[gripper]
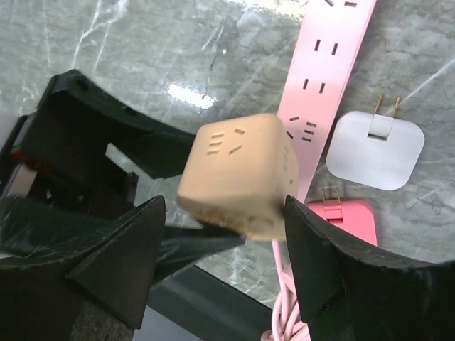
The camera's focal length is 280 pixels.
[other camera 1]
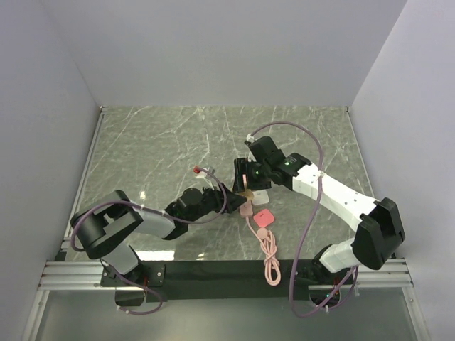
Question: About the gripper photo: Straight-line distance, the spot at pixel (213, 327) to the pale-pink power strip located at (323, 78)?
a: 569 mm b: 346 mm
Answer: b

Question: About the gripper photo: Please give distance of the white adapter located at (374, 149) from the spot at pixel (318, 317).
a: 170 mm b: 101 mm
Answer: a

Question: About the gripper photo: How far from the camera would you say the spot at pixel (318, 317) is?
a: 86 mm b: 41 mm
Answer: a

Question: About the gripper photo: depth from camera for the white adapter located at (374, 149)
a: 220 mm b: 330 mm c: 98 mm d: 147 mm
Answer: a

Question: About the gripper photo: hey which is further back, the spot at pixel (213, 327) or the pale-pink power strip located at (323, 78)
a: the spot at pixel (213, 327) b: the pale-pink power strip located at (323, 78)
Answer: a

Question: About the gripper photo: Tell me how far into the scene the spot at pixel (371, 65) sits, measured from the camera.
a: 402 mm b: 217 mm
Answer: b

